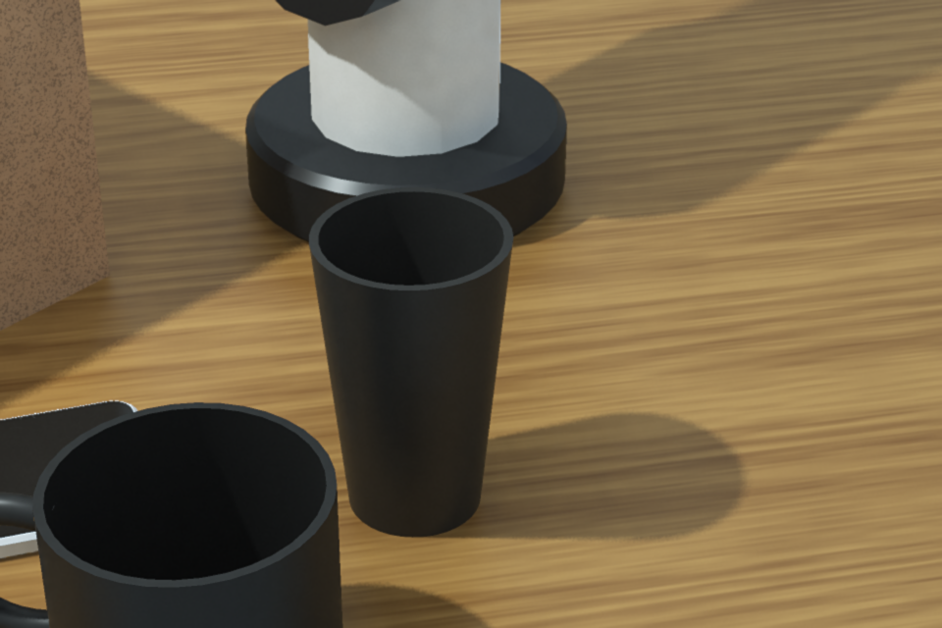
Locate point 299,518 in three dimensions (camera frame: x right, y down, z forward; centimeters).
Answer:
(-5.3, 6.3, 61.3)

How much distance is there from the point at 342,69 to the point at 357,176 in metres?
0.045

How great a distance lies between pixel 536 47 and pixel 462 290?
409 mm

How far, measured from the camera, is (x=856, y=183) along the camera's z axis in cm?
88.4

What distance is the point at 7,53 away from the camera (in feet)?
2.407

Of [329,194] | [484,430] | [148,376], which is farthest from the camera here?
[329,194]

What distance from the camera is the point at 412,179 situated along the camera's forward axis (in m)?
0.813

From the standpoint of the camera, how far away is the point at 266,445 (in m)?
0.608

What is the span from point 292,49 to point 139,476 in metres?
0.427

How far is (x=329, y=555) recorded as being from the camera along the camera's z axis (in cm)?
56.9

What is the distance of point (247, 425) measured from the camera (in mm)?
607

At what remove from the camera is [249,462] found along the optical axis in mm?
614

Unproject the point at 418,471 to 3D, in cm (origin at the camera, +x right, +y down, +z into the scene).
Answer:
(-1.7, 5.2, 65.5)

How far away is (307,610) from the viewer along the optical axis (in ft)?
1.854

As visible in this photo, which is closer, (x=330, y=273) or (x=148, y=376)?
(x=330, y=273)

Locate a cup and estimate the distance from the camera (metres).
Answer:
[412, 348], 0.623 metres

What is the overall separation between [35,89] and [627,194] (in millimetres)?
265

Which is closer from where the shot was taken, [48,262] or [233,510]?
[233,510]
